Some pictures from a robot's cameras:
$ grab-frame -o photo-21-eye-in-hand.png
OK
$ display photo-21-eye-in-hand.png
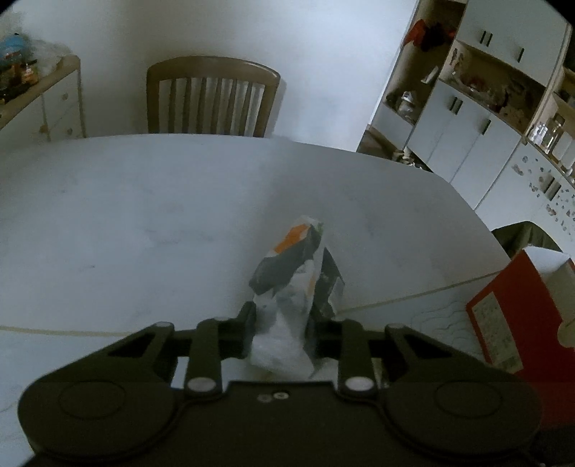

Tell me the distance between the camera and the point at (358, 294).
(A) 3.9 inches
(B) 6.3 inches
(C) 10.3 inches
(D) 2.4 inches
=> C
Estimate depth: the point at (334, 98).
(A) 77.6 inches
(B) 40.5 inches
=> B
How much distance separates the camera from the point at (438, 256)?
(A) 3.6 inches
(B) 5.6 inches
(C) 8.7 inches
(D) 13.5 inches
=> D
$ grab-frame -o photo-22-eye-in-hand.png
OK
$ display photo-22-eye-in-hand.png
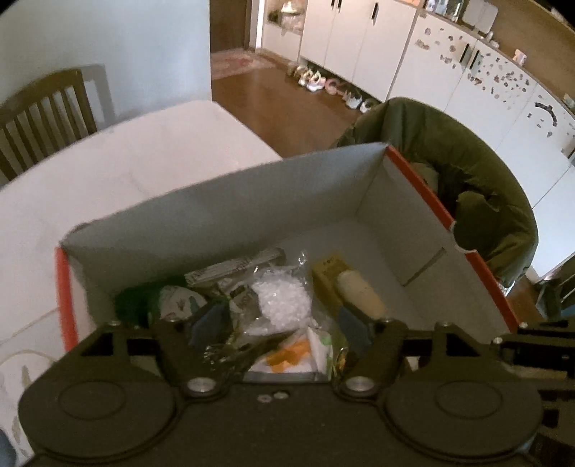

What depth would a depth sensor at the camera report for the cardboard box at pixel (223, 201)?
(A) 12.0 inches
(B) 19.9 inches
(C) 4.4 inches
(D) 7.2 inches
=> D
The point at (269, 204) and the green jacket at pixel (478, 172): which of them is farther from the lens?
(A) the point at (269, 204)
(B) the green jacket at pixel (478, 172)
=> B
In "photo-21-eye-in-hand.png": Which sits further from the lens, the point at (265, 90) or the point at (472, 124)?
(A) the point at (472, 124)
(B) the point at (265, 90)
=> A
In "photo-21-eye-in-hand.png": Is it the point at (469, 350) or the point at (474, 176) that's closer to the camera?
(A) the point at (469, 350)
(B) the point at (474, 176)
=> A
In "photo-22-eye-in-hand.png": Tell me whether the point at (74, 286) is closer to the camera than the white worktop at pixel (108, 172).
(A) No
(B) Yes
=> B
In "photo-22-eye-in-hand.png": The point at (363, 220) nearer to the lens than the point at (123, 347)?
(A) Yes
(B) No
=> B
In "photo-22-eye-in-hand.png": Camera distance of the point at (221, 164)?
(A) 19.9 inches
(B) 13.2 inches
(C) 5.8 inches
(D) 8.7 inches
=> B
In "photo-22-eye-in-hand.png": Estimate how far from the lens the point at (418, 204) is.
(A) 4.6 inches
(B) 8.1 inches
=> B
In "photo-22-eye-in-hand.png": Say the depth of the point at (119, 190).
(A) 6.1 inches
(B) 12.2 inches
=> B
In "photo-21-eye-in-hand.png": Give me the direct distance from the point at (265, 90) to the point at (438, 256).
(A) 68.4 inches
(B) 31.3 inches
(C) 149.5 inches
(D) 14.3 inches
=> B
